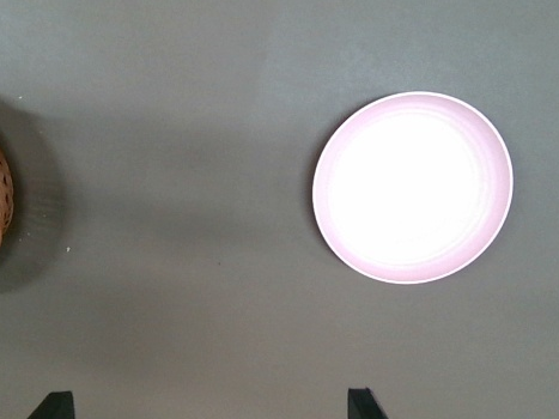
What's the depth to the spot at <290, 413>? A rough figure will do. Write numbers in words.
fifty-six centimetres
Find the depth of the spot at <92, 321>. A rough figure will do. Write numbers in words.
fifty-five centimetres
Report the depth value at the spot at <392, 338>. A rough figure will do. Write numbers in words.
fifty-four centimetres
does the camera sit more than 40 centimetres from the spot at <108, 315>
yes
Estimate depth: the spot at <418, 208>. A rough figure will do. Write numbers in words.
fifty centimetres
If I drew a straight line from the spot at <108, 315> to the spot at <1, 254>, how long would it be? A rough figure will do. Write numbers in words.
fifteen centimetres
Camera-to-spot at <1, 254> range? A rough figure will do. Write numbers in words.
fifty-four centimetres
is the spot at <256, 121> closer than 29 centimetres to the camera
no
